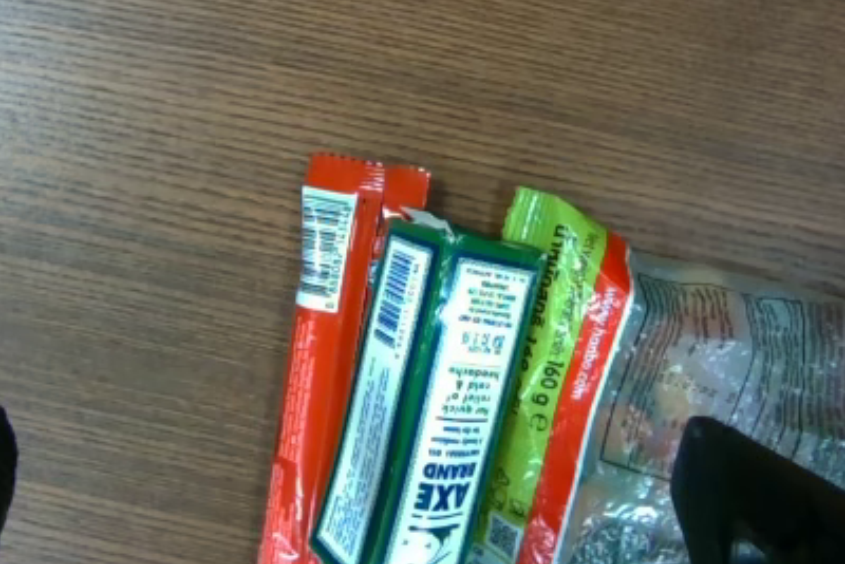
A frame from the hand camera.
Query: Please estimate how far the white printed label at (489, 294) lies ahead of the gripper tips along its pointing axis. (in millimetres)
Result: 69 millimetres forward.
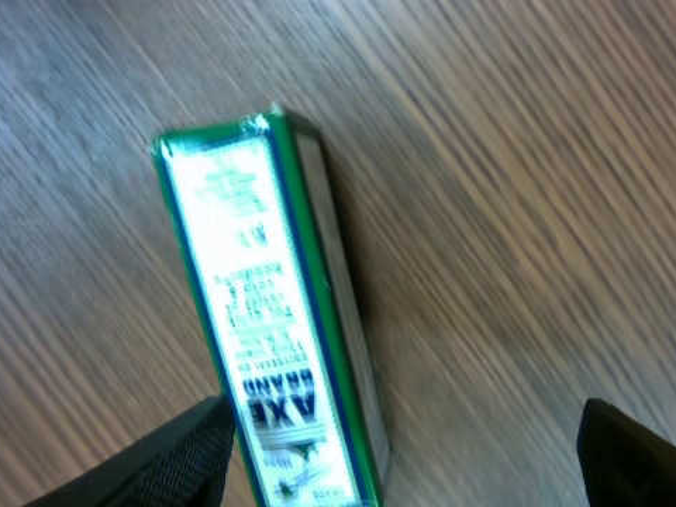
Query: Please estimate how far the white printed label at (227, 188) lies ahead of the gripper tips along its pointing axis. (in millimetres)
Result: 19 millimetres forward.
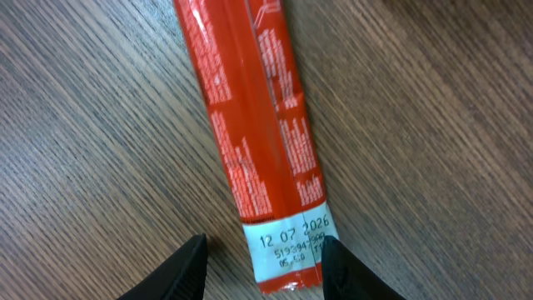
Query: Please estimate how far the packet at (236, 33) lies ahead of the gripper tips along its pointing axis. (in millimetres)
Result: 23 millimetres forward.
